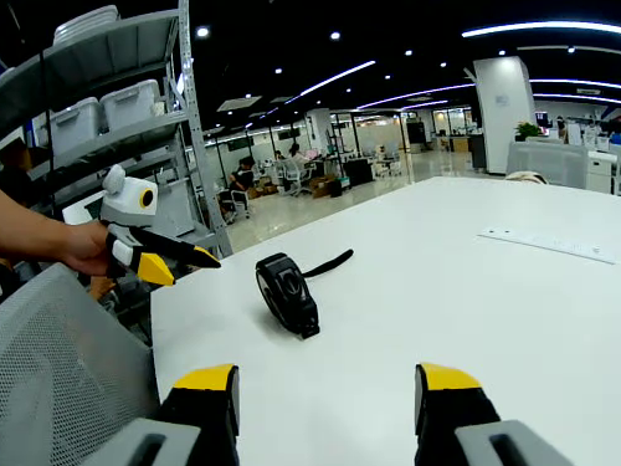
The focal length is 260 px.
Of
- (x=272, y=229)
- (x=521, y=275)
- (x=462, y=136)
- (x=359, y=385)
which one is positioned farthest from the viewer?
(x=462, y=136)

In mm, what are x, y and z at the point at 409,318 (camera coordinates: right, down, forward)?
(115, 100, 281)

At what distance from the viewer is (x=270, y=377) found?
0.794 ft

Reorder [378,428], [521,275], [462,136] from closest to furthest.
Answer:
[378,428] → [521,275] → [462,136]

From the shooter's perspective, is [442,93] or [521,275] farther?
[442,93]

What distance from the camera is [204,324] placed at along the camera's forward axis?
1.191ft

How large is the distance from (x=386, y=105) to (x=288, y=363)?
6047mm

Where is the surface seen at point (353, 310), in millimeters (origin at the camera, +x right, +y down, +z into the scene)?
(55, 100, 327)

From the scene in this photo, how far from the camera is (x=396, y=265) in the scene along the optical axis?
1.345 feet

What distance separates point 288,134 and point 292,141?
174mm

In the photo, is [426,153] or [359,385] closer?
[359,385]

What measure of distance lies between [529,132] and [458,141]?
9.558 ft

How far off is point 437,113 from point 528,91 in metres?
2.25

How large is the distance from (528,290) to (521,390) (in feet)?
0.55

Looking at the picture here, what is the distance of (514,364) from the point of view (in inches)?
6.50

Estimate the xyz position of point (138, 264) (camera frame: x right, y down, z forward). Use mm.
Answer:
(-189, 31, 242)

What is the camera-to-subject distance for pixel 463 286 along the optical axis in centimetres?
30.7

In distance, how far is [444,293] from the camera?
0.31 metres

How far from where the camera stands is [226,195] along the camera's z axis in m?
4.65

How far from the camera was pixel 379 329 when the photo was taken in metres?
0.28

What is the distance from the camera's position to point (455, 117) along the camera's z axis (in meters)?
4.91

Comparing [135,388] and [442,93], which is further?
[442,93]

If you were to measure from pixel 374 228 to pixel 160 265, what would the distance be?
47.6cm
